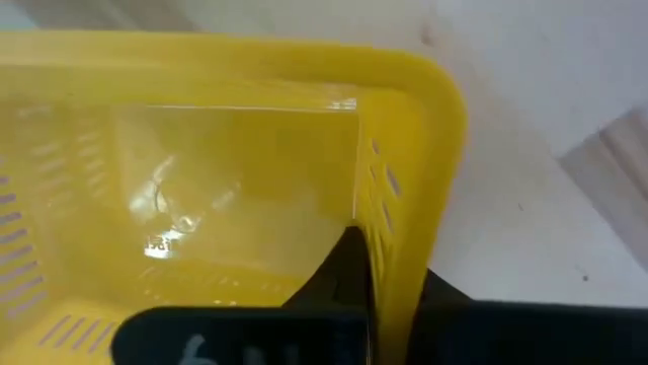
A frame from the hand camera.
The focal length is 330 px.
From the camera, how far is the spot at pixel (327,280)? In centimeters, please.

Its depth is about 6.7 centimeters.

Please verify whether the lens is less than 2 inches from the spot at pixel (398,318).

no

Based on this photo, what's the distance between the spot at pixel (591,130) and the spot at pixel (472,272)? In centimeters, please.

My estimate is 5.4 centimeters.

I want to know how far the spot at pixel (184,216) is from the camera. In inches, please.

Somewhere near 5.3 inches.

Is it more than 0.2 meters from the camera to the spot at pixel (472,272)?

no

